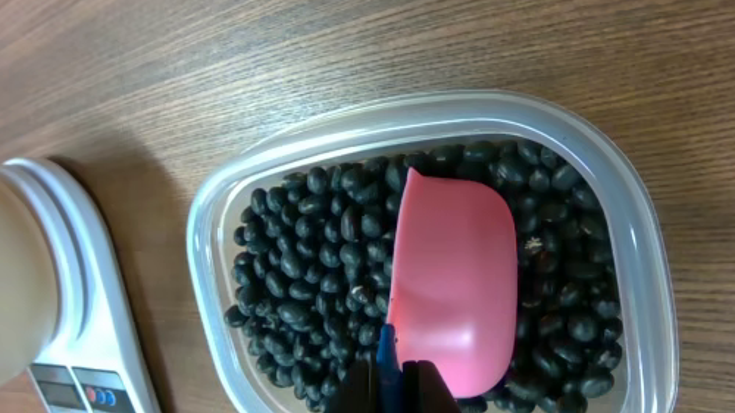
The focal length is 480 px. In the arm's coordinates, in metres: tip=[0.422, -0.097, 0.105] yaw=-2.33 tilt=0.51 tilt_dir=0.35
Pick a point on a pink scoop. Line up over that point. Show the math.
Pink scoop: pixel (453, 285)
Spot straight below the gripper: (468, 301)
Gap right in the image ≈ -0.005 m
Gap up in the image ≈ 0.004 m
Image right, in the arm's axes = (cos(yaw), sin(yaw)) = (cos(-2.33), sin(-2.33)) = (-0.688, -0.725)
Image up, in the arm's axes = (-sin(yaw), cos(yaw)) = (0.725, -0.688)
Move = gap right × image right + gap up × image up = -0.005 × (-0.688, -0.725) + 0.004 × (0.725, -0.688) = (0.006, 0.001) m
New position = tip + move = (0.422, -0.097) + (0.006, 0.001) = (0.428, -0.096) m
Distance to move = √(0.006² + 0.001²) = 0.006 m
Lined up before the move (within 0.02 m)? 0.006 < 0.02, so yes
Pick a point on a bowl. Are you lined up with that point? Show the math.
Bowl: pixel (410, 122)
Spot straight below the gripper: (468, 301)
Gap right in the image ≈ -0.018 m
Gap up in the image ≈ 0.049 m
Image right, in the arm's axes = (cos(yaw), sin(yaw)) = (cos(-2.33), sin(-2.33)) = (-0.688, -0.725)
Image up, in the arm's axes = (-sin(yaw), cos(yaw)) = (0.725, -0.688)
Move = gap right × image right + gap up × image up = -0.018 × (-0.688, -0.725) + 0.049 × (0.725, -0.688) = (0.048, -0.021) m
New position = tip + move = (0.422, -0.097) + (0.048, -0.021) = (0.470, -0.118) m
Distance to move = √(0.048² + (-0.021)²) = 0.052 m
Lined up (within 0.02 m)? 0.052 ≥ 0.02, so no
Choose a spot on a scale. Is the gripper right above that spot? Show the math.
Scale: pixel (87, 372)
Spot straight below the gripper: (468, 301)
Gap right in the image ≈ -0.309 m
Gap up in the image ≈ -0.140 m
Image right, in the arm's axes = (cos(yaw), sin(yaw)) = (cos(-2.33), sin(-2.33)) = (-0.688, -0.725)
Image up, in the arm's axes = (-sin(yaw), cos(yaw)) = (0.725, -0.688)
Move = gap right × image right + gap up × image up = -0.309 × (-0.688, -0.725) + (-0.140) × (0.725, -0.688) = (0.111, 0.320) m
New position = tip + move = (0.422, -0.097) + (0.111, 0.320) = (0.533, 0.223) m
Distance to move = √(0.111² + 0.320²) = 0.339 m
Lined up (within 0.02 m)? 0.339 ≥ 0.02, so no
